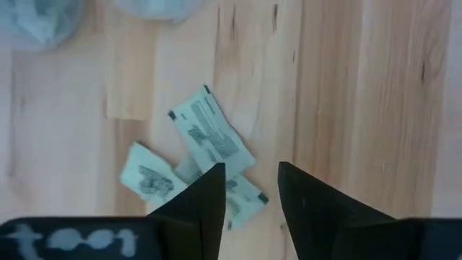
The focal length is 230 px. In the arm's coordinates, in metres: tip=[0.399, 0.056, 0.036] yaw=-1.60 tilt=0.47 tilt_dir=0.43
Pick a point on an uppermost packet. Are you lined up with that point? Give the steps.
Uppermost packet: at (211, 141)
Where the gripper would land: (262, 166)
Error right in the image: about -0.032 m
Error up in the image: about 0.016 m
Image right, in the arm's axes = (cos(yaw), sin(yaw)) = (cos(-1.60), sin(-1.60)) = (-0.029, -1.000)
Image up, in the arm's axes = (-sin(yaw), cos(yaw)) = (1.000, -0.029)
Move = error right * image right + error up * image up = -0.032 * (-0.029, -1.000) + 0.016 * (1.000, -0.029) = (0.017, 0.032) m
New position = tip + move = (0.399, 0.056) + (0.017, 0.032) = (0.416, 0.088) m
Distance to move = sqrt(0.017^2 + 0.032^2) = 0.036 m
Lined up (within 0.02 m)? 0.036 >= 0.02, so no
